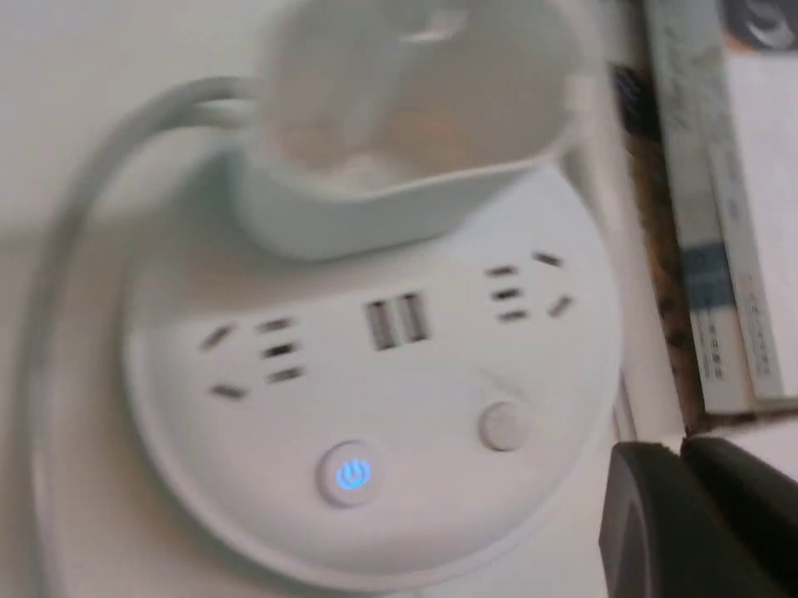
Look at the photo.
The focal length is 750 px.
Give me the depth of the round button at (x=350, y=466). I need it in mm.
188

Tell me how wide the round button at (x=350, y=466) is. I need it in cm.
1.6

